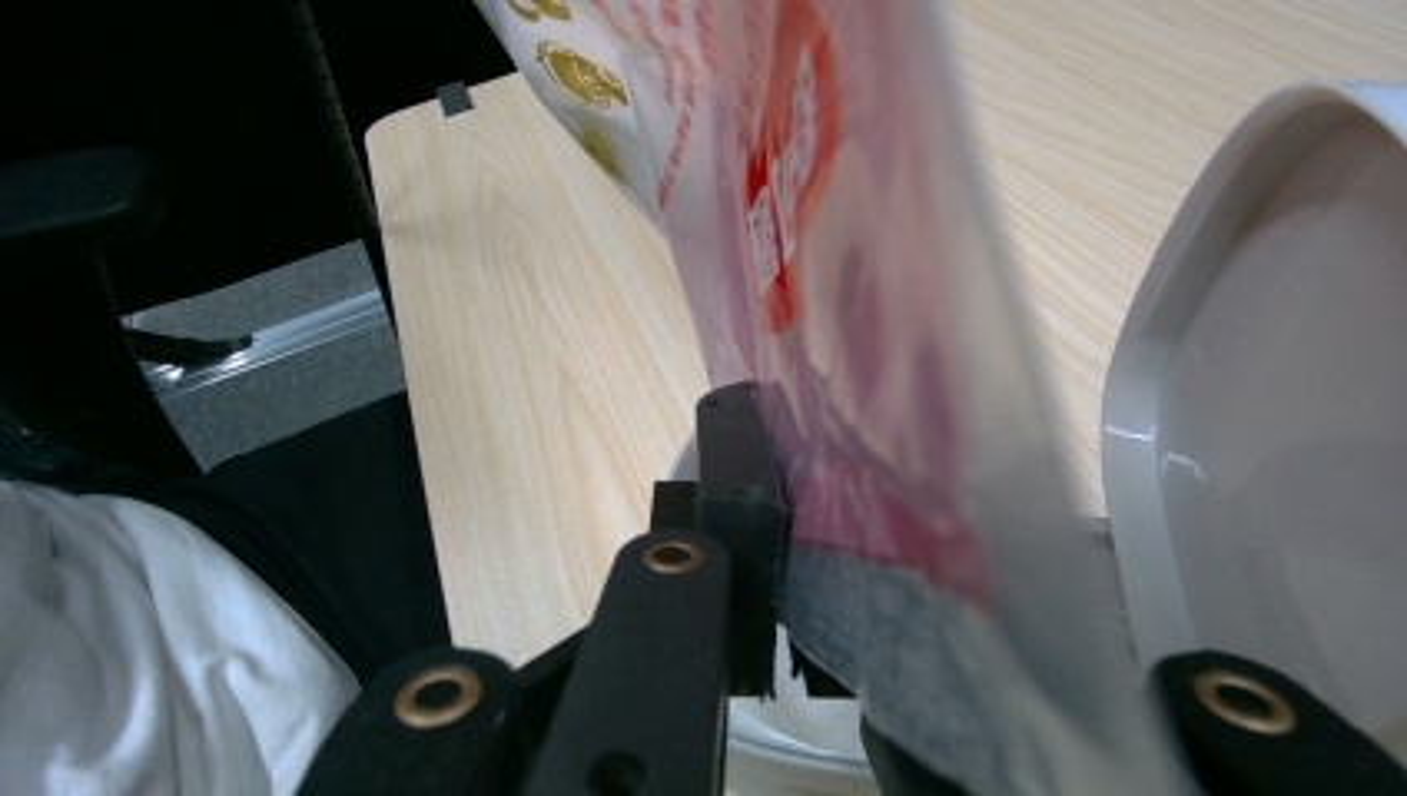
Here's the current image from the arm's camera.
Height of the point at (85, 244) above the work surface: 48 mm
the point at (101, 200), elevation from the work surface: 59 mm
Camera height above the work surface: 225 mm
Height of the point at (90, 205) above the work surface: 60 mm
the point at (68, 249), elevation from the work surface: 49 mm
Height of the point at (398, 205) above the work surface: 0 mm
